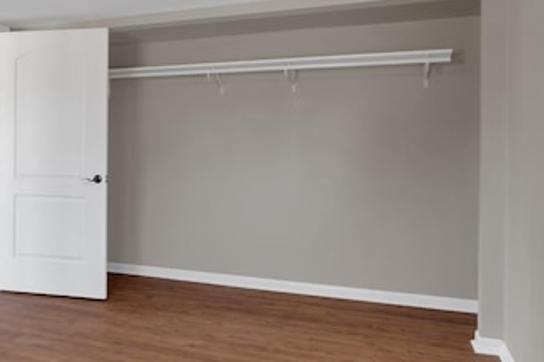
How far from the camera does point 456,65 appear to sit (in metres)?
3.97

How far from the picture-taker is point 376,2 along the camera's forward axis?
3.44 metres

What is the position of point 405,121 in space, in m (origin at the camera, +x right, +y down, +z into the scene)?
(0.97, -0.45, 4.08)

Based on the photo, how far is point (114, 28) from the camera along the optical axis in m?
3.91

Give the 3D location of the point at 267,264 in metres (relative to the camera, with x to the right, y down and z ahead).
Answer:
(-0.05, 0.69, 4.37)

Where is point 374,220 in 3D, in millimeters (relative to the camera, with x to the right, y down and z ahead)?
(763, 300, 4152)

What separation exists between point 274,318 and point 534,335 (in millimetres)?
1672

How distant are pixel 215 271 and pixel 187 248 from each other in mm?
319

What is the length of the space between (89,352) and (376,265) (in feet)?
7.44

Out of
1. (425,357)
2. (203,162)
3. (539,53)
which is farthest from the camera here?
(203,162)

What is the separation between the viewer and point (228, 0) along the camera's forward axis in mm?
3556

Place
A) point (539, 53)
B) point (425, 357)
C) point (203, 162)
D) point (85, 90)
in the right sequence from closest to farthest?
point (539, 53)
point (425, 357)
point (85, 90)
point (203, 162)

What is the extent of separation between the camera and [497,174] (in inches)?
127

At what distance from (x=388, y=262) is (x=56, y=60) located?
2978mm

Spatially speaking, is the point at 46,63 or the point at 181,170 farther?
the point at 181,170

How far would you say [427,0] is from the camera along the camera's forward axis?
11.3ft

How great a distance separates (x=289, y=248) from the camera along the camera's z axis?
14.2 ft

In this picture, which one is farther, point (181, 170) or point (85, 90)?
point (181, 170)

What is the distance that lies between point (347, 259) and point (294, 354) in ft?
4.31

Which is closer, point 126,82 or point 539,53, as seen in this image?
point 539,53

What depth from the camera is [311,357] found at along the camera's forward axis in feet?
9.84

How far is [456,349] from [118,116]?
3337 mm

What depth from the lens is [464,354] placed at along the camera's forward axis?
3183 millimetres
